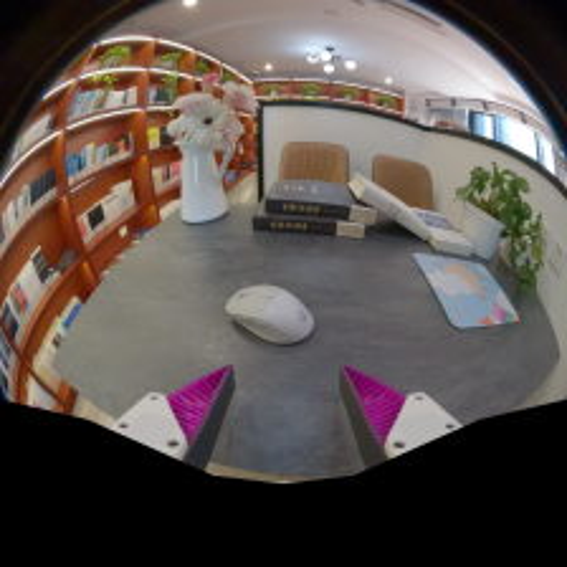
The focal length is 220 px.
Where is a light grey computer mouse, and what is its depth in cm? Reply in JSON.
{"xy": [272, 315], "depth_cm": 23.4}
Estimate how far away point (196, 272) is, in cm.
34.9
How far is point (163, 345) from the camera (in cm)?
23.5
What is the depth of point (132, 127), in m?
1.069
